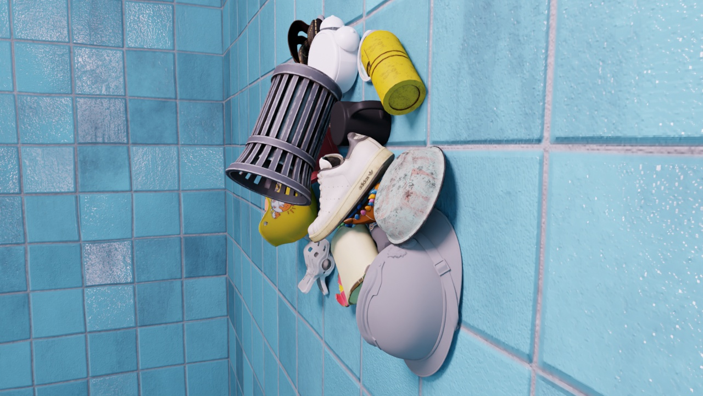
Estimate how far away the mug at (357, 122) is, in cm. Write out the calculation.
Opposite edges: (330, 123), (391, 123)
Real size across the line of sight ≈ 10.8 cm
Size in pixels = 391 - 330 = 61 px
Focal length ≈ 500 px
Depth = focal length · real size / size in pixels = 500 · 10.8 / 61 = 88.5 cm
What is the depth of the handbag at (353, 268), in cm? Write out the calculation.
Opposite edges: (345, 226), (354, 304)
Real size across the line of sight ≈ 14.3 cm
Size in pixels = √((354 - 345)² + (304 - 226)²) = 79 px
Depth = focal length · real size / size in pixels = 500 · 14.3 / 79 = 90.5 cm
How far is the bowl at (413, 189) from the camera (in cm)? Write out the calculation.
Opposite edges: (437, 146), (390, 242)
Real size across the line of sight ≈ 15.6 cm
Size in pixels = √((437 - 390)² + (242 - 146)²) = 107 px
Depth = focal length · real size / size in pixels = 500 · 15.6 / 107 = 72.9 cm
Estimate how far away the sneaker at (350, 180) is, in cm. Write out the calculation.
Opposite edges: (388, 149), (310, 239)
Real size across the line of sight ≈ 21.0 cm
Size in pixels = √((388 - 310)² + (239 - 149)²) = 119 px
Depth = focal length · real size / size in pixels = 500 · 21.0 / 119 = 88.2 cm
